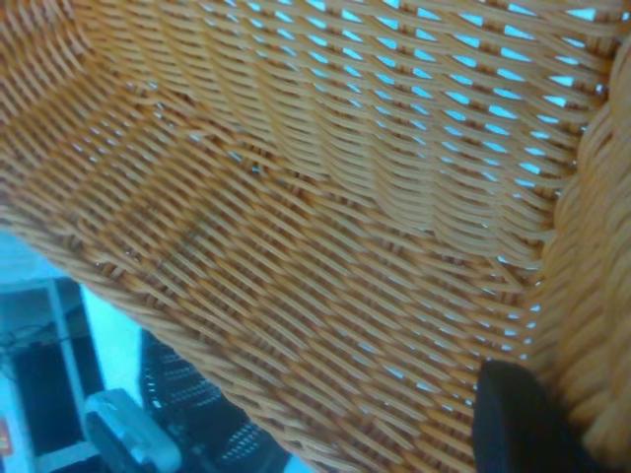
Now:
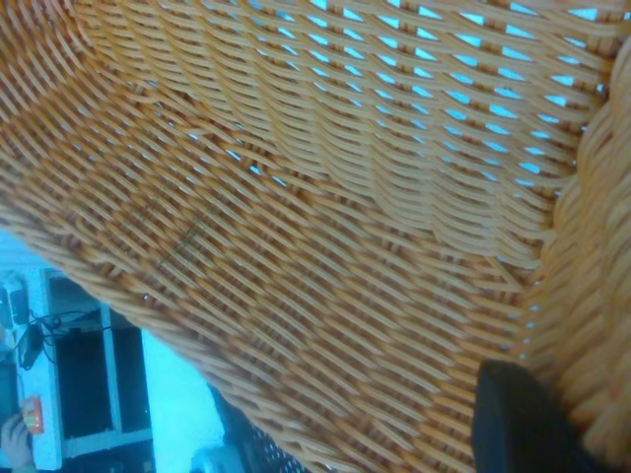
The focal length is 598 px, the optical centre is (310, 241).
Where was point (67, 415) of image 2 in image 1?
[35, 432]
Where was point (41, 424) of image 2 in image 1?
[10, 445]
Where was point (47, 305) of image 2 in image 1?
[1, 324]
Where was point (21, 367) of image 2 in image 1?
out of view
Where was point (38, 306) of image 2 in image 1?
out of view
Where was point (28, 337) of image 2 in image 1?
out of view
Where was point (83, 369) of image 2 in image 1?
[46, 384]
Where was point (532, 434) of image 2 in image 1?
on the gripper
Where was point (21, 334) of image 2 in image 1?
out of view
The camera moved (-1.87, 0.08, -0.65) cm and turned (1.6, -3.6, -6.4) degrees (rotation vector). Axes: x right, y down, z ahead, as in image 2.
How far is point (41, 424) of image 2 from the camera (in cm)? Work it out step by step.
Match in image 1: (10, 445)
Lens distortion: small
Corrected for the turn = (10, 445) rotated by (-1.6, 3.6, 6.4) degrees = (32, 425)
Shift in x = 32 − 41 = -9 px, too small to triangulate
Depth ≈ 138.8 cm
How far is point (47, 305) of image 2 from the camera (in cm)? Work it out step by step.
Match in image 1: (1, 324)
Lens distortion: small
Corrected for the turn = (1, 324) rotated by (-1.6, 3.6, 6.4) degrees = (38, 306)
Shift in x = 38 − 47 = -9 px, too small to triangulate
Depth ≈ 144.3 cm
